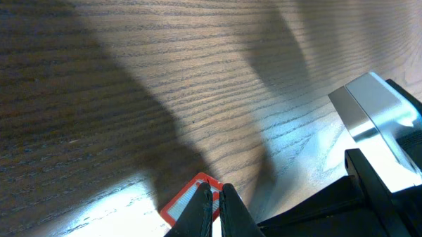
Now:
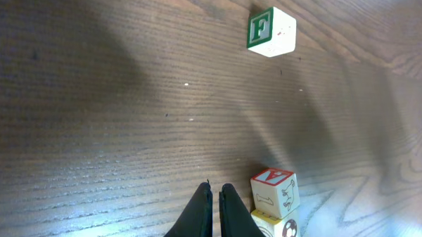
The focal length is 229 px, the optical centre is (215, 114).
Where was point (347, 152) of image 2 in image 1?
[328, 77]
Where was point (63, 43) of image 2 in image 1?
out of view
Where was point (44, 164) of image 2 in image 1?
out of view
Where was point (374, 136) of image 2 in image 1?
[366, 47]
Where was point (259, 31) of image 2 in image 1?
out of view
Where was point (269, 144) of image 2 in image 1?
[167, 90]
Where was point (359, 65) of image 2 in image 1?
out of view
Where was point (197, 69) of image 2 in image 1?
out of view
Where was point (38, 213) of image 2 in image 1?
out of view
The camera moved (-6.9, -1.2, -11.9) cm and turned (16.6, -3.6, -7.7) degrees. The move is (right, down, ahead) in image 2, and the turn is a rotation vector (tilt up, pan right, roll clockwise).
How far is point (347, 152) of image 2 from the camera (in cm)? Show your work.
In image 1: (328, 77)
Lens distortion: small
Without the rotation = (328, 77) rotated by (-16.6, 3.6, 7.7) degrees = (347, 161)
Shift in y = 161 - 152 = 9 px, too small to triangulate
Depth by eye: about 32.3 cm
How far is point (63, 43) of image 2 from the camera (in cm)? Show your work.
In image 1: out of view, so can't triangulate
Depth by eye: about 12.5 cm
